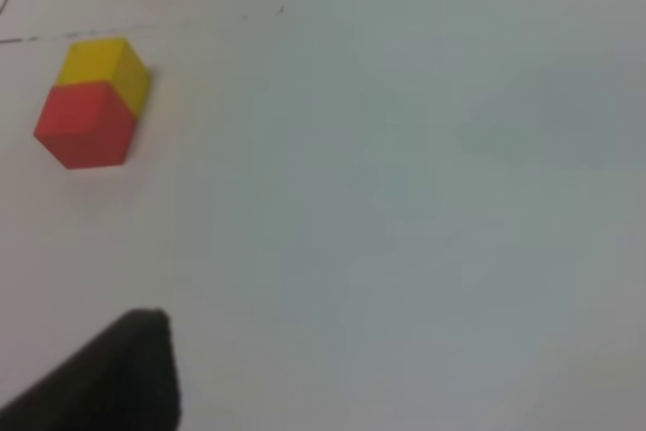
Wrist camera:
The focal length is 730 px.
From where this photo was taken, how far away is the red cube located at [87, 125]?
The depth is 44.8 centimetres.

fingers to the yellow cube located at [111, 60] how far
It's 41.1 centimetres.

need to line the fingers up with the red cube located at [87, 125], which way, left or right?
Confirmed: left.

